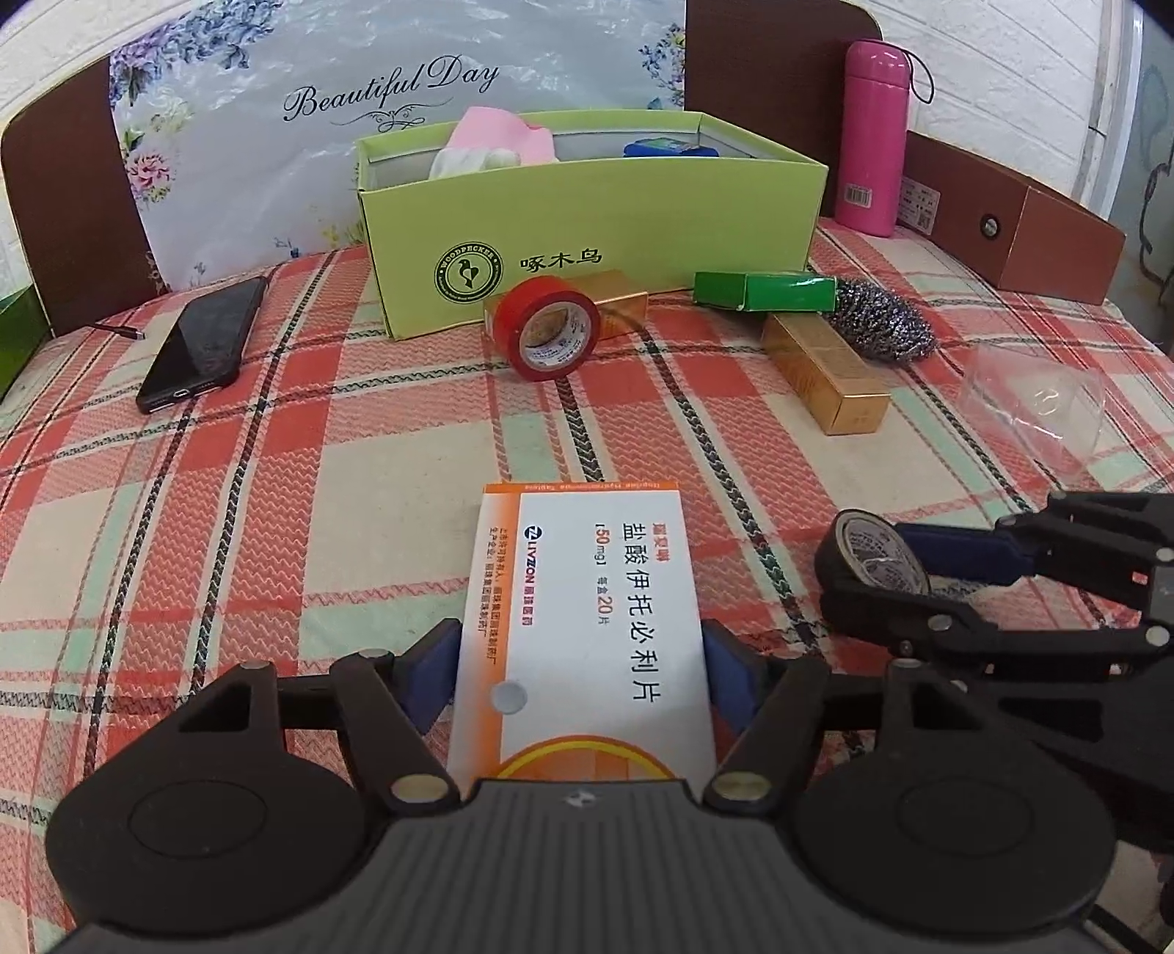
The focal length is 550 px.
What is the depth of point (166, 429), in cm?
23.3
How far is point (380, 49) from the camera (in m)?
0.29
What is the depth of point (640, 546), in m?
0.15
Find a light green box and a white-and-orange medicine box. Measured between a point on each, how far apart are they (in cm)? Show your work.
Light green box: at (587, 219), depth ≈ 25.9 cm
White-and-orange medicine box: at (587, 623), depth ≈ 13.8 cm
Offset in the image plane ≈ 17.7 cm
Depth offset = 25.9 - 13.8 = 12.1 cm
Distance = √(offset in the image plane² + depth offset²) = √(17.7² + 12.1²) = 21.4 cm
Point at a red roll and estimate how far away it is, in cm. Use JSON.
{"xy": [524, 322], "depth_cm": 22.5}
